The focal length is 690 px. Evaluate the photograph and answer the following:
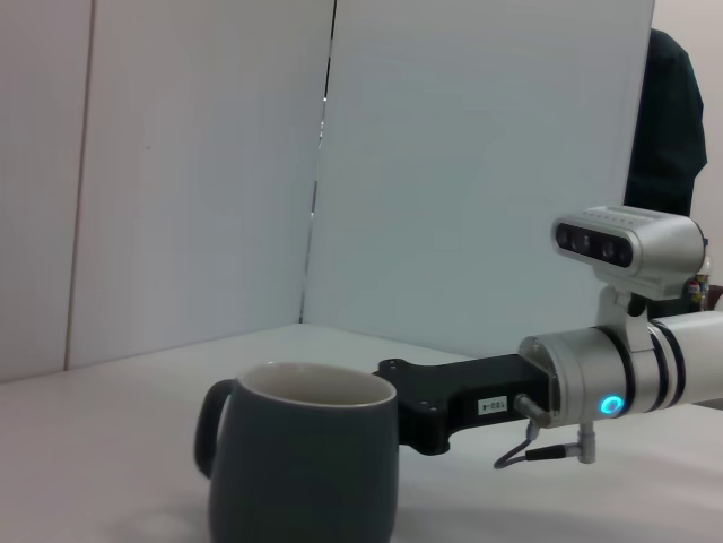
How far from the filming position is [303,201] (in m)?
0.976

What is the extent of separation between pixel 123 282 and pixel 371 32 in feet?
1.714

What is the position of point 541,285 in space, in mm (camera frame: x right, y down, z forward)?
(239, 14, 879)

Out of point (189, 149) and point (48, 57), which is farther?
point (189, 149)

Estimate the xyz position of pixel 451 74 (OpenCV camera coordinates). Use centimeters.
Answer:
(12.9, -26.6, 91.9)

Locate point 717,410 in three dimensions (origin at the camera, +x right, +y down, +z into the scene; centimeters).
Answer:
(39.5, 14.7, 75.5)

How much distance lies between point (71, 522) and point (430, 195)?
676 millimetres

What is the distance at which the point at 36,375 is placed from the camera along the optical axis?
585mm

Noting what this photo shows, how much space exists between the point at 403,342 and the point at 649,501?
0.508 metres

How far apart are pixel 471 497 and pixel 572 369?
0.374 ft

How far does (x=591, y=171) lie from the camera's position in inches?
33.36

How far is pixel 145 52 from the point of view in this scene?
2.121 ft

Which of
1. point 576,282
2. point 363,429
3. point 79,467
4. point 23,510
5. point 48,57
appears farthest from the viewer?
point 576,282

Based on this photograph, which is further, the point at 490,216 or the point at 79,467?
the point at 490,216

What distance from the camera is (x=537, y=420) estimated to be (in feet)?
1.292

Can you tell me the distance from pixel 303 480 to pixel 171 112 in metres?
0.489

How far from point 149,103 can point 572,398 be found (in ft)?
1.569

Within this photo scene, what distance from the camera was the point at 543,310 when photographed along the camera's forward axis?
34.58 inches

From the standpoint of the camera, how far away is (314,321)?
1.023 metres

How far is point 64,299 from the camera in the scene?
594 millimetres

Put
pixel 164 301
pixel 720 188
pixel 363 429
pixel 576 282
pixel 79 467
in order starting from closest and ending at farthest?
pixel 363 429
pixel 79 467
pixel 164 301
pixel 576 282
pixel 720 188

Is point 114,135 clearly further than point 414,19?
No

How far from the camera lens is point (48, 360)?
0.591 m
